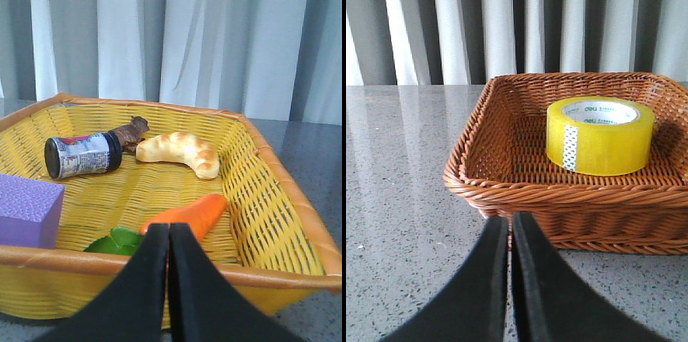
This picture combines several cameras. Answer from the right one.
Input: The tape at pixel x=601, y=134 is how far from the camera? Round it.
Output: 36 centimeters.
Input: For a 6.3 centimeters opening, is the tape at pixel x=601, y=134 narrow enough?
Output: No.
